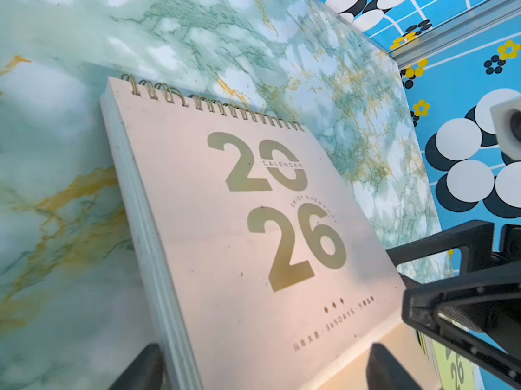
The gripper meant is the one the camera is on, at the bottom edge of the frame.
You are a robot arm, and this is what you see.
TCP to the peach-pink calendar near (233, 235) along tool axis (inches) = 1.8
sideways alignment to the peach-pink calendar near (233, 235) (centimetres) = left: 1.1
